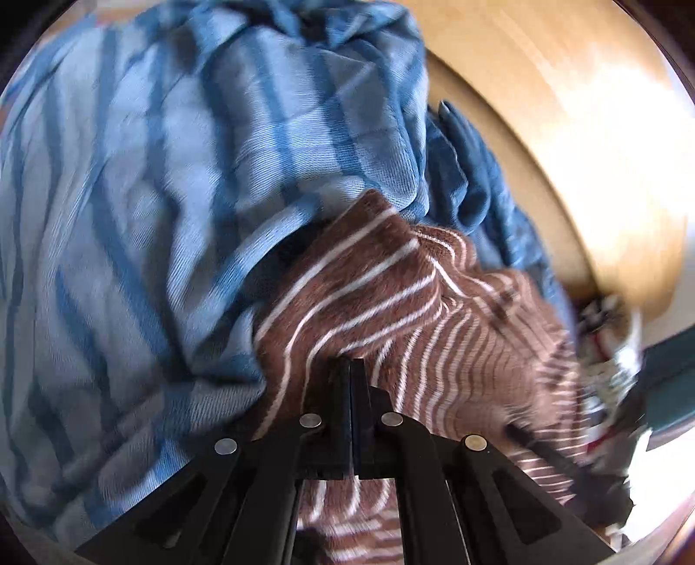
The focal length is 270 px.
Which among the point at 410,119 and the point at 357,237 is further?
the point at 410,119

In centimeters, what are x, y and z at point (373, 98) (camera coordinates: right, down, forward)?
(2.4, -14.9, 16.4)

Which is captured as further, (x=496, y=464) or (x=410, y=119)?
(x=410, y=119)

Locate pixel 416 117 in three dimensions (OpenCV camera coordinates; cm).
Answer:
(6.2, -14.8, 18.4)

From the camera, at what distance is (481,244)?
0.28 meters

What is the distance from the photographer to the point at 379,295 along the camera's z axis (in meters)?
0.11

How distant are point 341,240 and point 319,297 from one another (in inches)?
1.00

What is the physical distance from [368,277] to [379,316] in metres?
0.02

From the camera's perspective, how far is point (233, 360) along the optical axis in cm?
9.6

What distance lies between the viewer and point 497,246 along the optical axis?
0.997ft

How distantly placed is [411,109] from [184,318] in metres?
0.22

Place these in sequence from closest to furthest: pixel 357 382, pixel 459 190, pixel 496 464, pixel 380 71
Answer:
pixel 496 464 → pixel 357 382 → pixel 380 71 → pixel 459 190

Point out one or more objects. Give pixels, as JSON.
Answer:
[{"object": "sweater", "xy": [390, 304]}]

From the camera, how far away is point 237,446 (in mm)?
63

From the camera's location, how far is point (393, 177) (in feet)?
0.56

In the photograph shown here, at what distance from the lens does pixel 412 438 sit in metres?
0.07

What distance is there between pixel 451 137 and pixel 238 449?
344 millimetres

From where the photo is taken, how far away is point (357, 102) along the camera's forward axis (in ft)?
0.55
